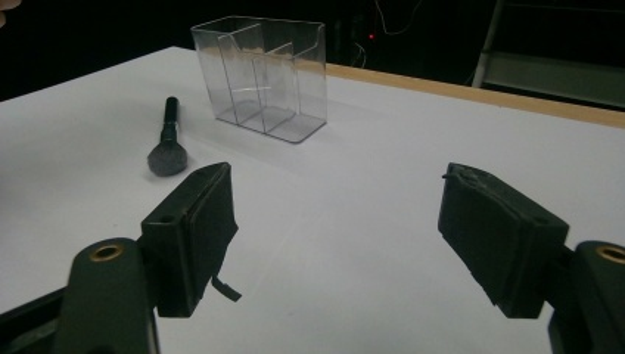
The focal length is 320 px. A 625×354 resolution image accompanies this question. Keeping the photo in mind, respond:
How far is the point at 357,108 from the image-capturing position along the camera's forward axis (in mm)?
377

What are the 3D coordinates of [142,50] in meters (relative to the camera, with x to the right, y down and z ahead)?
(-0.564, -0.419, 1.058)

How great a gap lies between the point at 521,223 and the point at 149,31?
127.2 cm

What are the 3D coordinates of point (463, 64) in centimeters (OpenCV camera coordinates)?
(71.1, -52.8, 149.4)

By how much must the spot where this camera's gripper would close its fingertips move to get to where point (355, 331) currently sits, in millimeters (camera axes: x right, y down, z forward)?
(15, 75, 57)

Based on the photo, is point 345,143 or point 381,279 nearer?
point 381,279

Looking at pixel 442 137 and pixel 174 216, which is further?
pixel 442 137

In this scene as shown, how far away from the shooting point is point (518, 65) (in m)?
1.376

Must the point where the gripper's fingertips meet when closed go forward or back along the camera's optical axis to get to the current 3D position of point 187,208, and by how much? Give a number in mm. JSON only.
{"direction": "back", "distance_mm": 41}

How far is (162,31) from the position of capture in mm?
1120

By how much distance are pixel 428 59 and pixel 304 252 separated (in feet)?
5.073

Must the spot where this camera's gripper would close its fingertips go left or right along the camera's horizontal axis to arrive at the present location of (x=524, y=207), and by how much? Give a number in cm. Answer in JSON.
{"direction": "right", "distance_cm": 4.1}

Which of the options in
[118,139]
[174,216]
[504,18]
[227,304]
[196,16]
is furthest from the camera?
[504,18]

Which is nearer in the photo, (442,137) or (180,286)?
(180,286)

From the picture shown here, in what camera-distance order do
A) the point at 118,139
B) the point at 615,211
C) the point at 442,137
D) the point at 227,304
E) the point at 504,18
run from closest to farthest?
the point at 227,304 → the point at 615,211 → the point at 442,137 → the point at 118,139 → the point at 504,18

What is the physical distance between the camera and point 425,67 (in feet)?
5.026

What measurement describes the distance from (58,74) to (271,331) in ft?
3.405

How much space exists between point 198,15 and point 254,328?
133.6 centimetres

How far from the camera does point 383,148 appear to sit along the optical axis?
1.009 feet

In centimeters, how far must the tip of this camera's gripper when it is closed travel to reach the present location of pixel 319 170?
17.4

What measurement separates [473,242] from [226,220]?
7.0cm

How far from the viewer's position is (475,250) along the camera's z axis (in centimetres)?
8.7

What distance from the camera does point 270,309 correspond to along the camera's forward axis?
18.3cm

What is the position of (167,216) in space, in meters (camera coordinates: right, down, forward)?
(-0.031, 0.008, 0.068)

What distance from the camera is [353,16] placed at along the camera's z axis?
5.818ft

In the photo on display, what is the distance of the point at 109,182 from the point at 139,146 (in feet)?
0.194

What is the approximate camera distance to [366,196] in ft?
0.835
